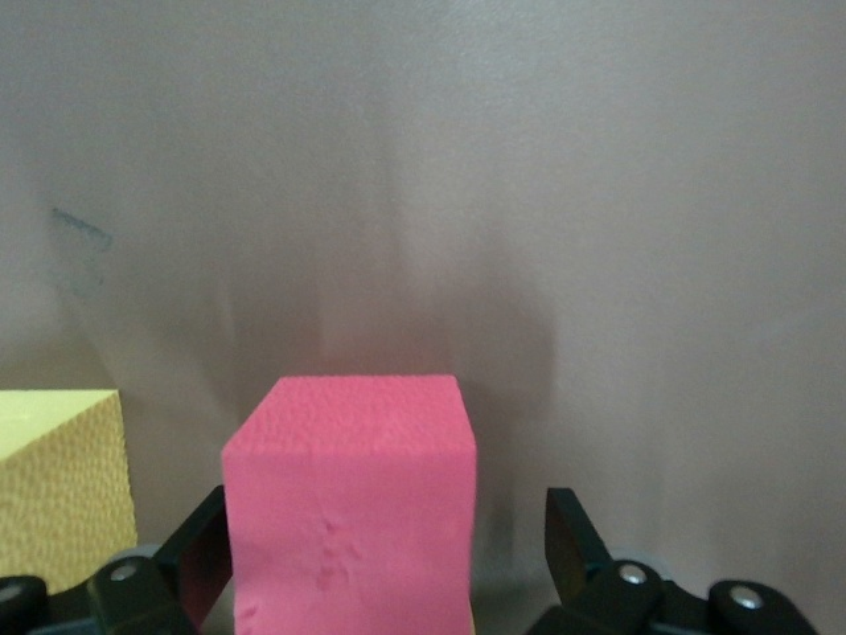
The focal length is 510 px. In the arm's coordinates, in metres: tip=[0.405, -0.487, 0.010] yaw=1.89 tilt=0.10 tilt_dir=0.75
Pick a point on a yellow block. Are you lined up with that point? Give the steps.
Yellow block: pixel (66, 503)
Going straight down, the gripper lands at: (395, 517)
Gap right in the picture ≈ -0.095 m
Gap up in the picture ≈ 0.015 m
Picture right, in the arm's axes = (cos(yaw), sin(yaw)) = (cos(1.89), sin(1.89)) = (-0.314, 0.949)
Picture up, in the arm's axes = (-sin(yaw), cos(yaw)) = (-0.949, -0.314)
Move = gap right × picture right + gap up × picture up = -0.095 × (-0.314, 0.949) + 0.015 × (-0.949, -0.314) = (0.016, -0.095) m
Goal = tip + move = (0.405, -0.487) + (0.016, -0.095) = (0.421, -0.582) m
Length of the move = √(0.016² + (-0.095)²) = 0.096 m
Lined up (within 0.02 m)? 0.096 ≥ 0.02, so no
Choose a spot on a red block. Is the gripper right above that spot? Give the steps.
Red block: pixel (350, 470)
Going straight down, the gripper lands at: (395, 517)
Gap right in the picture ≈ -0.008 m
Gap up in the picture ≈ 0.037 m
Picture right, in the arm's axes = (cos(yaw), sin(yaw)) = (cos(1.89), sin(1.89)) = (-0.314, 0.949)
Picture up, in the arm's axes = (-sin(yaw), cos(yaw)) = (-0.949, -0.314)
Move = gap right × picture right + gap up × picture up = -0.008 × (-0.314, 0.949) + 0.037 × (-0.949, -0.314) = (-0.033, -0.019) m
Goal = tip + move = (0.405, -0.487) + (-0.033, -0.019) = (0.372, -0.506) m
Length of the move = √((-0.033)² + (-0.019)²) = 0.038 m
Lined up (within 0.02 m)? 0.038 ≥ 0.02, so no
